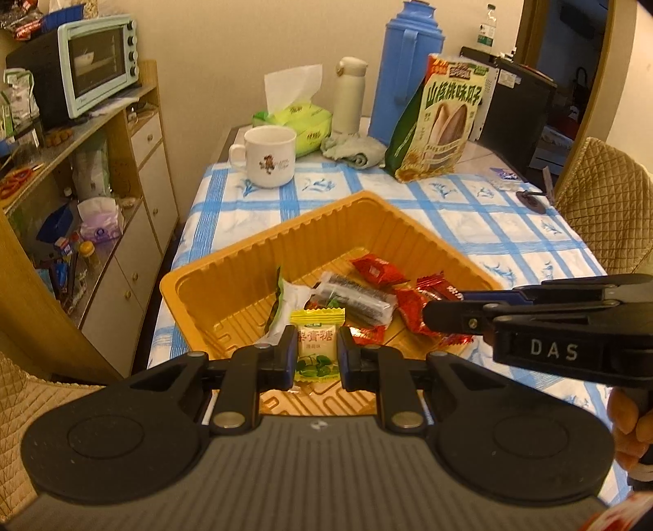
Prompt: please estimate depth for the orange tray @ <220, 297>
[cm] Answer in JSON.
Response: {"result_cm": 29.0}

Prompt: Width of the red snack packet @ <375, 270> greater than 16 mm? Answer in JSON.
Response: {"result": true}

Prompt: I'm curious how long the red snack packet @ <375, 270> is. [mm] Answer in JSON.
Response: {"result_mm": 59}

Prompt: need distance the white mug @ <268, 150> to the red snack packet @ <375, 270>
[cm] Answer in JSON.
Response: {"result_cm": 24.0}

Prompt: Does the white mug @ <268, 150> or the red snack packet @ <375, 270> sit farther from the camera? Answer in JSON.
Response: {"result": "white mug"}

